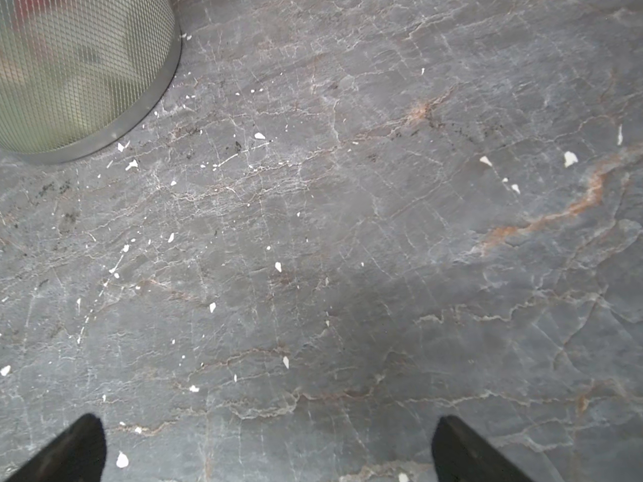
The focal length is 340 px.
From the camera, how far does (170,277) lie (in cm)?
22.5

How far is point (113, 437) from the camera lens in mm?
190

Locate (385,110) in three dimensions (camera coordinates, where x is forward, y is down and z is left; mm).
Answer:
(264, -92, -46)

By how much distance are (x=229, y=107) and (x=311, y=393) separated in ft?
0.716

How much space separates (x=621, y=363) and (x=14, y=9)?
37.8 centimetres

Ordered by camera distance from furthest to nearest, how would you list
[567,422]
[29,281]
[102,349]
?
1. [29,281]
2. [102,349]
3. [567,422]

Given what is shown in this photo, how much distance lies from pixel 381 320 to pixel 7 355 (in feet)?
0.856

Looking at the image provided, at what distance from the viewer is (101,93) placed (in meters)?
0.239

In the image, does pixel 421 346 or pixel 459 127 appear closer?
pixel 421 346

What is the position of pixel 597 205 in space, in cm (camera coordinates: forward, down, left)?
(22.6, -2.0, -15.9)

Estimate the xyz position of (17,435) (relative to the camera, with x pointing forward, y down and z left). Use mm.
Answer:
(192, 119, 197)

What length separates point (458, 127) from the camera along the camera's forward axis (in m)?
0.254

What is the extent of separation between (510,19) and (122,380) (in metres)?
0.378

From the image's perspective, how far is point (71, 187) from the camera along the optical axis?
26.0 cm

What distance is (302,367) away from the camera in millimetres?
200

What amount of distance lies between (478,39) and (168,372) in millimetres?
322

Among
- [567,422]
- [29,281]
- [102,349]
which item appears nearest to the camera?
[567,422]

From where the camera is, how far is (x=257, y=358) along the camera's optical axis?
0.203m

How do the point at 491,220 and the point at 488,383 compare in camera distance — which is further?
the point at 491,220

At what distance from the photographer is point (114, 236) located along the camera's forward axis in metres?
0.240

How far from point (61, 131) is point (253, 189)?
16.2cm

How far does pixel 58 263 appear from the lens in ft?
0.770
